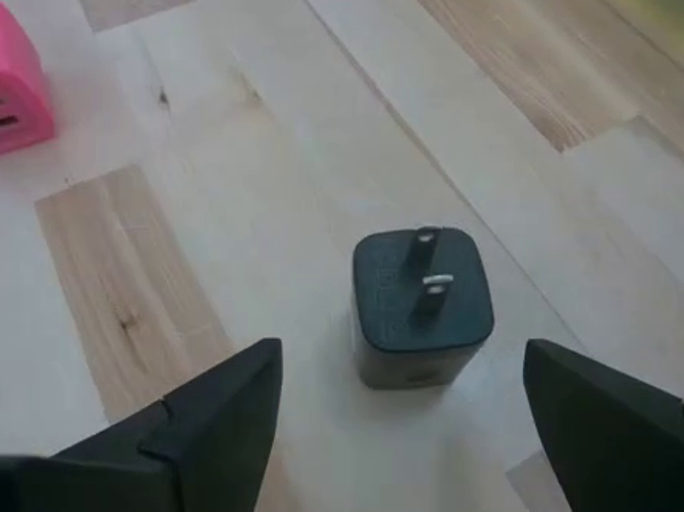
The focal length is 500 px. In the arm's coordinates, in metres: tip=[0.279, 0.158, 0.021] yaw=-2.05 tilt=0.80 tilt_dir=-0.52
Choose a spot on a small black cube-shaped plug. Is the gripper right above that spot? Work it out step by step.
Small black cube-shaped plug: pixel (424, 305)
Where the gripper would land: (400, 366)
Error right in the image ≈ 0.005 m
Error up in the image ≈ 0.012 m
Image right, in the arm's axes = (cos(yaw), sin(yaw)) = (cos(-2.05), sin(-2.05)) = (-0.461, -0.887)
Image up, in the arm's axes = (-sin(yaw), cos(yaw)) = (0.887, -0.461)
Move = error right · image right + error up · image up = 0.005 · (-0.461, -0.887) + 0.012 · (0.887, -0.461) = (0.008, -0.010) m
Target = tip + move = (0.279, 0.158) + (0.008, -0.010) = (0.287, 0.148) m
Length of the move = √(0.008² + (-0.010)²) = 0.013 m
Lined up (within 0.02 m)? 0.013 < 0.02, so yes
